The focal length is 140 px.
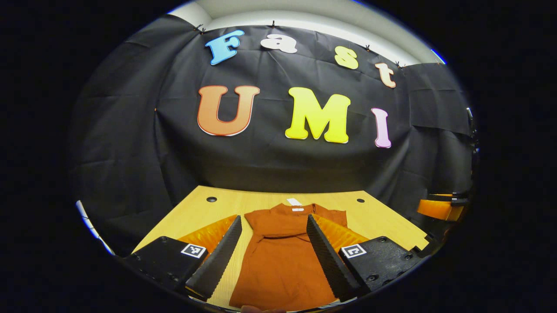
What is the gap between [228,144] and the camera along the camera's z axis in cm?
66.1

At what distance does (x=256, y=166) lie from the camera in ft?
2.31

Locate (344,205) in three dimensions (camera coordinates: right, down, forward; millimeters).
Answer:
(363, 285, 653)

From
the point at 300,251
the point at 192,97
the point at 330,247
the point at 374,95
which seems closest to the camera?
the point at 330,247

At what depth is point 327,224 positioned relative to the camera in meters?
0.11

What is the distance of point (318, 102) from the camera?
0.66 metres

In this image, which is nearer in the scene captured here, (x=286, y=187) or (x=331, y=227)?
(x=331, y=227)

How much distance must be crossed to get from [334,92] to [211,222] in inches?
36.45

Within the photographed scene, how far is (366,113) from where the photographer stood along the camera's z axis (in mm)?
691

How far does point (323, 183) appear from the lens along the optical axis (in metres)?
0.78

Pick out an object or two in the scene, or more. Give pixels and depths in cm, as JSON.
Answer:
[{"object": "desk", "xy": [196, 215], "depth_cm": 44.0}, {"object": "garment", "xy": [283, 256], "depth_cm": 30.3}]

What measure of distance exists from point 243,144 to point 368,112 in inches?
30.67

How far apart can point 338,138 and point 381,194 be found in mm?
652

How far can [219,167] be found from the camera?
2.274 ft

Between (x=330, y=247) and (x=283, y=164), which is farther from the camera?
(x=283, y=164)

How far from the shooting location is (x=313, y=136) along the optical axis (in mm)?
692

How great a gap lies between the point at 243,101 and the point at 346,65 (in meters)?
0.71

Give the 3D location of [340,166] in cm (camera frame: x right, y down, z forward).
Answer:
(36.2, 5.1, 74.5)
